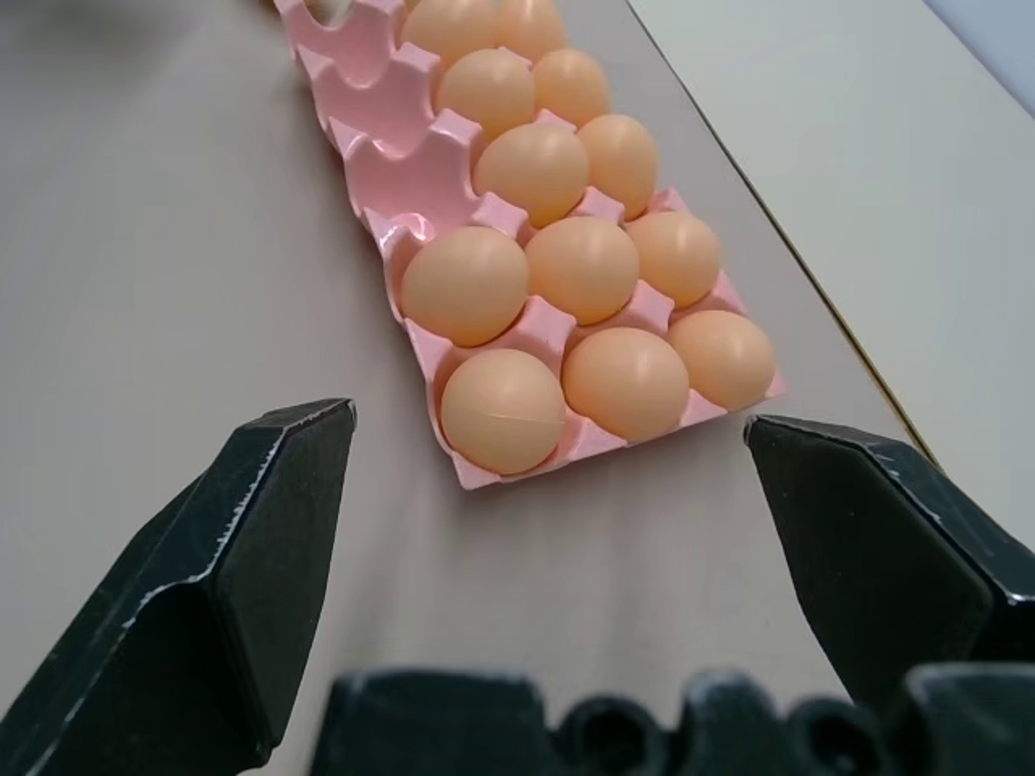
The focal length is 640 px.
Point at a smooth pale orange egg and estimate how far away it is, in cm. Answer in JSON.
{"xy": [728, 354], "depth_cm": 22.3}
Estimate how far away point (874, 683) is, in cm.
7.2
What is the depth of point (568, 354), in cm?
22.0
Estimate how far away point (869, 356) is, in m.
0.298
